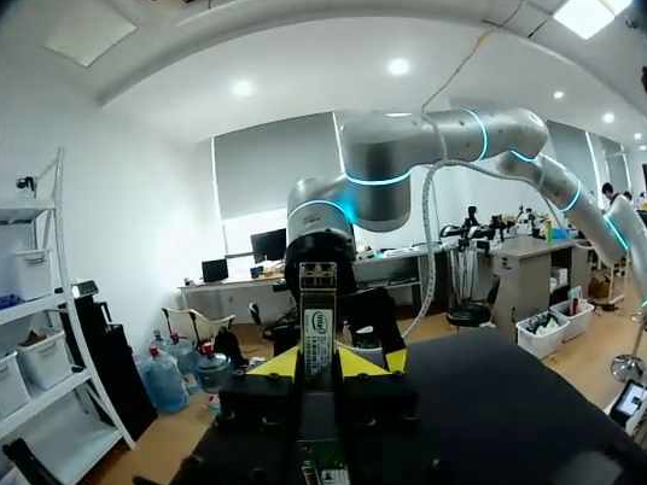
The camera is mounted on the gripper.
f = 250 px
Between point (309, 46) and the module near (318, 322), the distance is 216.0 cm.
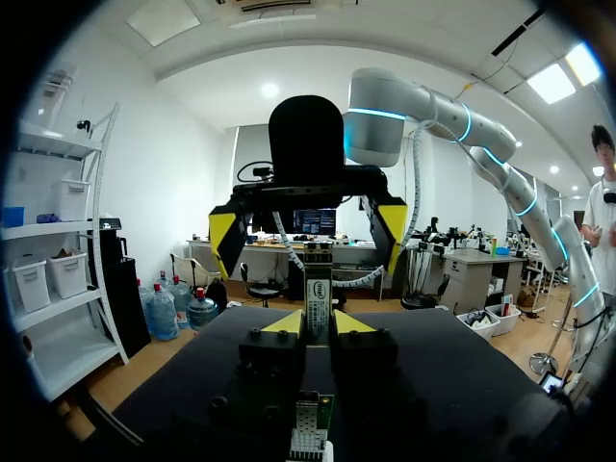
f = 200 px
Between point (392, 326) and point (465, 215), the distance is 303.3 cm.
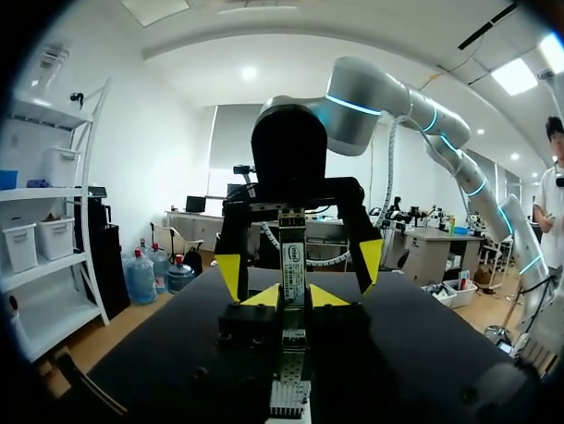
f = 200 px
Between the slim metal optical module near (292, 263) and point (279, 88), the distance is 289.4 cm.
